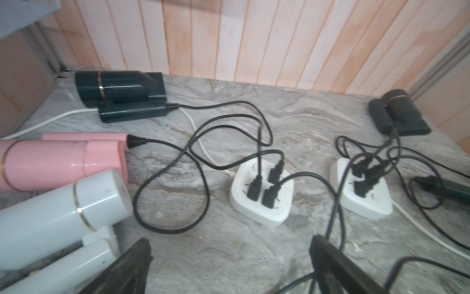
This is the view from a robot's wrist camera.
gripper approach offset of the black two-prong plug at x=270, y=195: 0.126m
range to the white square power strip at x=270, y=216 from gripper tips: 0.157m
the black two-prong plug at x=270, y=195 lateral side vs the fingertips: right
